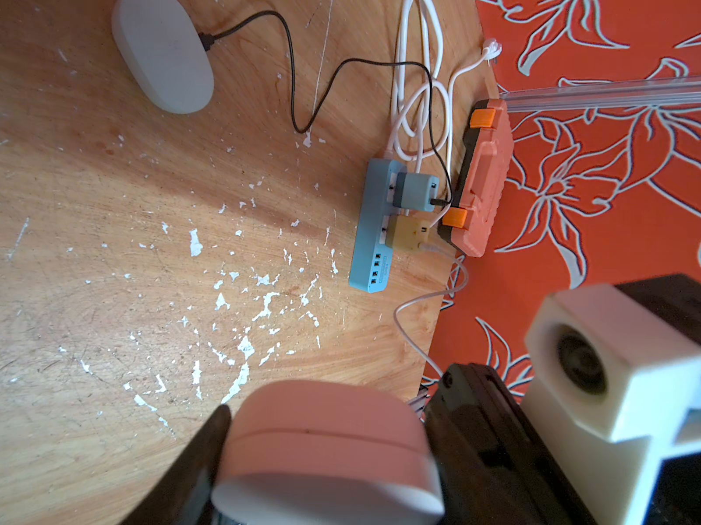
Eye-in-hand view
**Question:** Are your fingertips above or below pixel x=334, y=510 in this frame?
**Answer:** above

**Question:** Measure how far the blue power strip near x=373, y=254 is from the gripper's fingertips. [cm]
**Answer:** 28.1

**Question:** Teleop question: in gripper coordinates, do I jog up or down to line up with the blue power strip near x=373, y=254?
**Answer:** down

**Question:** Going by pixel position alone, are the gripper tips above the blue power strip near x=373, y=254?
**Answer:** no

